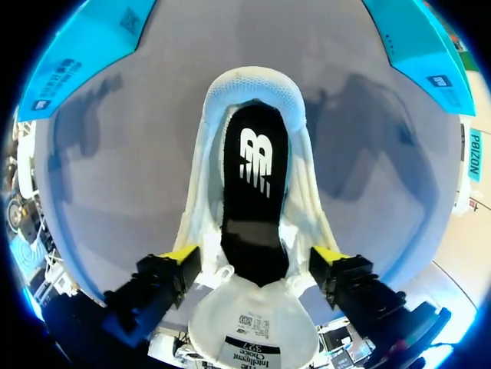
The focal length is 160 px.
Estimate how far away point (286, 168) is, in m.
0.130
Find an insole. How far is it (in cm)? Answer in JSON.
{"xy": [256, 136], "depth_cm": 12.8}
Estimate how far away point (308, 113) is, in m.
0.166
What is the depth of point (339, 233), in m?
0.218
